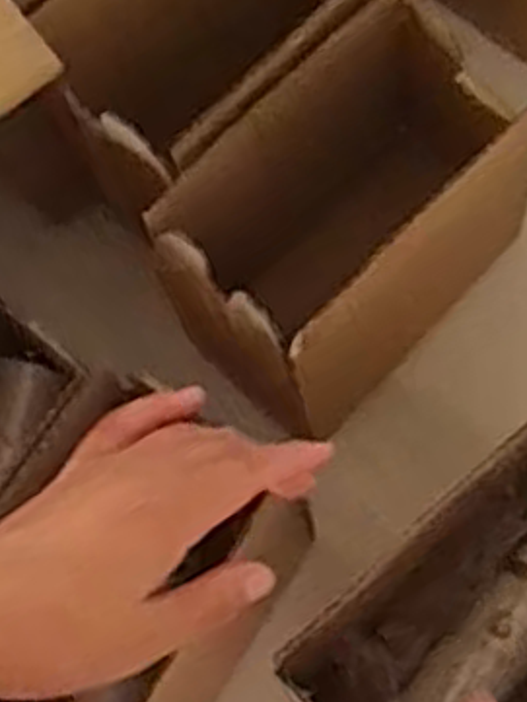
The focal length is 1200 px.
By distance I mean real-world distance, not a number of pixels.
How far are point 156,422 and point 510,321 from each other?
0.974 ft

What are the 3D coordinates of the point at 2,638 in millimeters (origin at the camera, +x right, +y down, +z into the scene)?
(-84, 94, 403)

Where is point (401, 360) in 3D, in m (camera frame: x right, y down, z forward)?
(0.080, 0.006, 0.687)

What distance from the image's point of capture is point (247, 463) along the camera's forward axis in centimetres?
44.0

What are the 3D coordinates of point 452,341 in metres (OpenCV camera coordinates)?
(0.112, -0.006, 0.704)

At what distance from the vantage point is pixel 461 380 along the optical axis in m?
0.691

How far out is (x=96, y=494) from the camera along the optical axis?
426mm

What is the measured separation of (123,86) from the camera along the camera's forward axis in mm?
627

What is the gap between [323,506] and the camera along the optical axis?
662mm

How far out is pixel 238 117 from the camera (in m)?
0.552

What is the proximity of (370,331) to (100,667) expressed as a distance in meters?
0.234

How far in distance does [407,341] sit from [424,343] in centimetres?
4.2

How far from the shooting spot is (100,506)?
1.382ft

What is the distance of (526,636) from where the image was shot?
576 mm

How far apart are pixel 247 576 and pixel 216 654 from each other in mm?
210

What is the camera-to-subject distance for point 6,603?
1.327 ft
